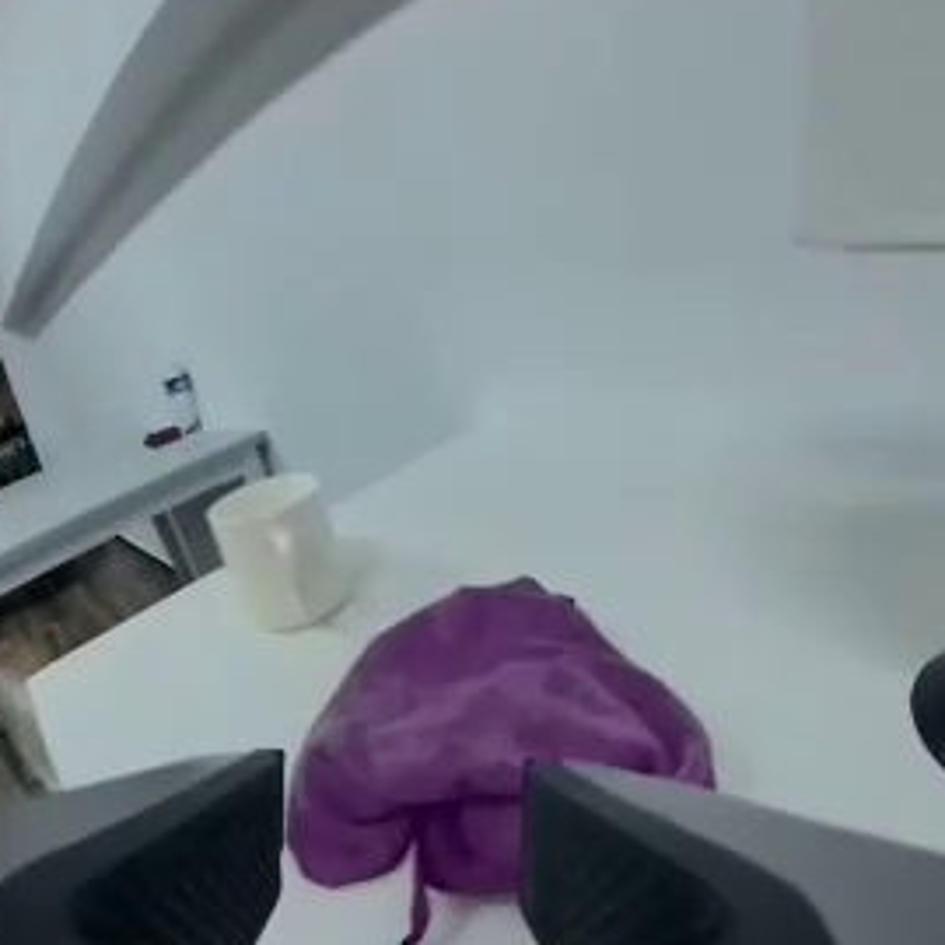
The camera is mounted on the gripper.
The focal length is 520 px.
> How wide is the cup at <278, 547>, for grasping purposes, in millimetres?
74 millimetres
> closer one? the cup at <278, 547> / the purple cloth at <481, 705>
The purple cloth
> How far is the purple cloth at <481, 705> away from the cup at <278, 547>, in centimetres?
16.5 centimetres
